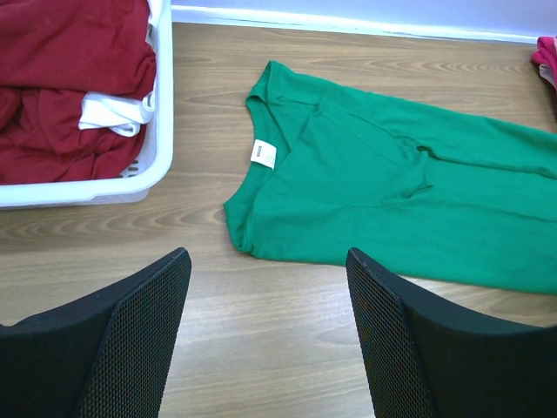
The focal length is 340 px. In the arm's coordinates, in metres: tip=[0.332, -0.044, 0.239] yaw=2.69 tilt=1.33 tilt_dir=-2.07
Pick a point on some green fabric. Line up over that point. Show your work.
Green fabric: pixel (444, 193)
Where the gripper would land: (237, 325)
Error right in the picture ≈ 0.264 m
Error up in the picture ≈ 0.170 m
Picture right, in the arm's axes = (cos(yaw), sin(yaw)) = (cos(2.69), sin(2.69)) = (-0.900, 0.436)
Picture up, in the arm's axes = (-sin(yaw), cos(yaw)) = (-0.436, -0.900)
Move = error right · picture right + error up · picture up = 0.264 · (-0.900, 0.436) + 0.170 · (-0.436, -0.900) = (-0.312, -0.038) m
Goal = tip + move = (0.332, -0.044) + (-0.312, -0.038) = (0.020, -0.082) m
Length of the move = √((-0.312)² + (-0.038)²) = 0.314 m
Lined up before the move (within 0.02 m)? 0.314 ≥ 0.02, so no
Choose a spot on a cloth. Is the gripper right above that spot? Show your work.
Cloth: pixel (123, 115)
Where the gripper would land: (237, 325)
Error right in the picture ≈ -0.134 m
Error up in the picture ≈ 0.202 m
Picture right, in the arm's axes = (cos(yaw), sin(yaw)) = (cos(2.69), sin(2.69)) = (-0.900, 0.436)
Picture up, in the arm's axes = (-sin(yaw), cos(yaw)) = (-0.436, -0.900)
Move = error right · picture right + error up · picture up = -0.134 · (-0.900, 0.436) + 0.202 · (-0.436, -0.900) = (0.033, -0.240) m
Goal = tip + move = (0.332, -0.044) + (0.033, -0.240) = (0.365, -0.284) m
Length of the move = √(0.033² + (-0.240)²) = 0.242 m
Lined up (within 0.02 m)? 0.242 ≥ 0.02, so no
